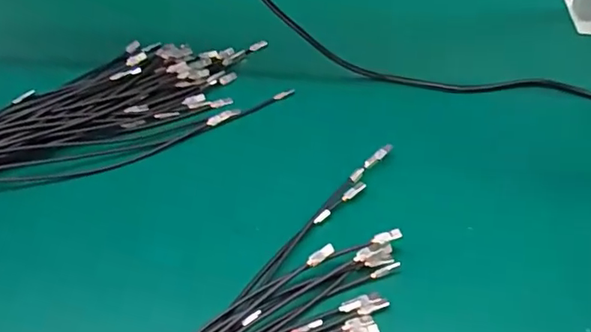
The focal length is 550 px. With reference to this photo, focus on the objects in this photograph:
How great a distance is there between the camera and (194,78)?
599 mm

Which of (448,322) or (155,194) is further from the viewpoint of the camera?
(155,194)

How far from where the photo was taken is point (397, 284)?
0.443 meters

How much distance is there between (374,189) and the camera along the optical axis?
1.588 ft

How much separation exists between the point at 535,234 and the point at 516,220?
21mm

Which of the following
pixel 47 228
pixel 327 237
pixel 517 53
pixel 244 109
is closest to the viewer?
pixel 327 237

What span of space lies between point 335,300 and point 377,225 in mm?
85

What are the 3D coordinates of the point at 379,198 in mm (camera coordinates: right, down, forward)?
(74, 28, 480)

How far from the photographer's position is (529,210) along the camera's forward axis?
481 mm

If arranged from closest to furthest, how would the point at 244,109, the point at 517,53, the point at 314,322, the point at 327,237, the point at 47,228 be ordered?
the point at 314,322 < the point at 327,237 < the point at 47,228 < the point at 244,109 < the point at 517,53

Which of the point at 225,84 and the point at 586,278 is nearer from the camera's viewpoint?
the point at 586,278

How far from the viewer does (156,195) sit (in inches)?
24.36

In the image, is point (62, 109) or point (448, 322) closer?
point (448, 322)

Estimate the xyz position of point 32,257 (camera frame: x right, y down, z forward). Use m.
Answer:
(-0.238, 0.083, 0.505)

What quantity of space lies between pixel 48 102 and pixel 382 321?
0.388 meters

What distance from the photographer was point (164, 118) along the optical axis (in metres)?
0.568

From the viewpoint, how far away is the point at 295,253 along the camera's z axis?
447 millimetres

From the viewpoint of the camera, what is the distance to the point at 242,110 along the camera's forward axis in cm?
57.9

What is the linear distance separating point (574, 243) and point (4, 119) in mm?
536

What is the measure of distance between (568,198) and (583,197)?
0.044 feet

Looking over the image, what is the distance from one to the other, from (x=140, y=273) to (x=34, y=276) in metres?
0.119

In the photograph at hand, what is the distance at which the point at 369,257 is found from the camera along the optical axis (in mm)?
422

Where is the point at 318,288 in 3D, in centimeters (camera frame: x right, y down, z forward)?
(1.8, 9.2, 41.3)
